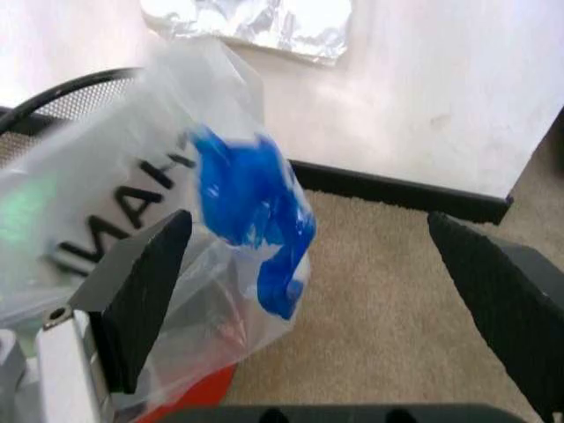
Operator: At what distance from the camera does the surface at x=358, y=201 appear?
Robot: 61.9 cm
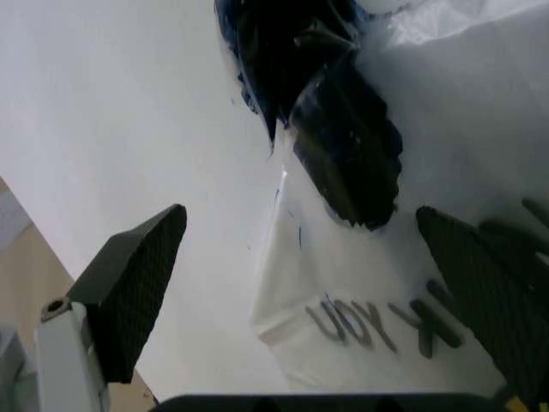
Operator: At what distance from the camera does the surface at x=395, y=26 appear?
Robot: 11.9 cm
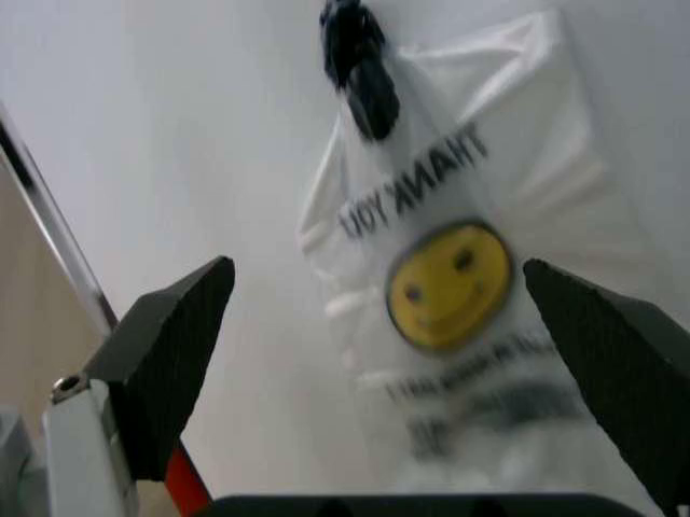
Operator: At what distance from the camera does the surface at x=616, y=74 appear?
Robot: 27.7 cm
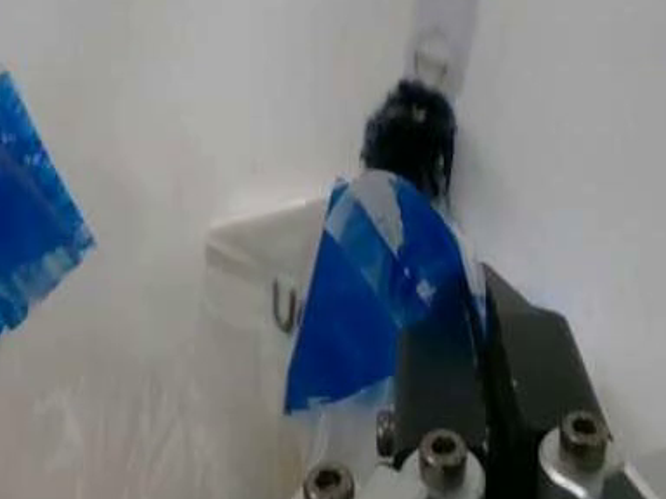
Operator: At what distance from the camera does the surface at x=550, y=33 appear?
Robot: 36.0 cm
